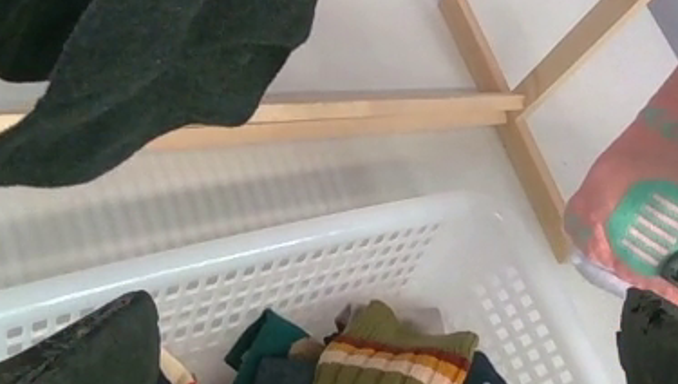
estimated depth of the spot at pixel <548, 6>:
81.0cm
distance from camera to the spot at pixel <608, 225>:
38.6cm
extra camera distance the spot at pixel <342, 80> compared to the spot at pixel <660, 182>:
26.9cm
